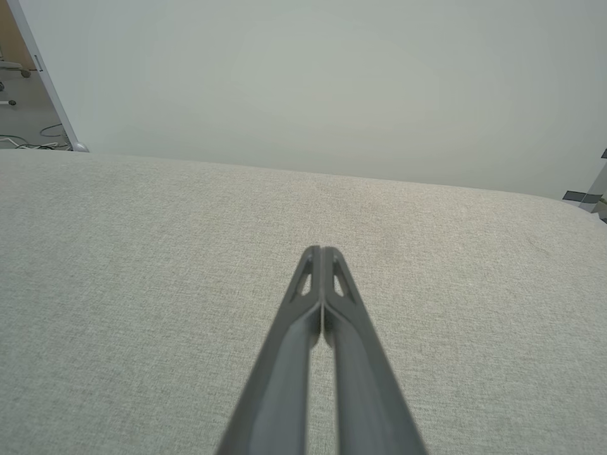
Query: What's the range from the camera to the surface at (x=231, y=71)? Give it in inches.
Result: 23.8 inches
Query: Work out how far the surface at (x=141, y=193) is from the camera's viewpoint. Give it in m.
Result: 0.394 meters
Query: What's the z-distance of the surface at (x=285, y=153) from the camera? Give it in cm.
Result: 68.9 centimeters
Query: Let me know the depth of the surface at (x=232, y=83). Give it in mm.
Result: 621 millimeters
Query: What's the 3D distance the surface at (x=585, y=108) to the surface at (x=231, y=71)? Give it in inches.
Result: 24.9 inches
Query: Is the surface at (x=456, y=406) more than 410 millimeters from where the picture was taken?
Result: Nope
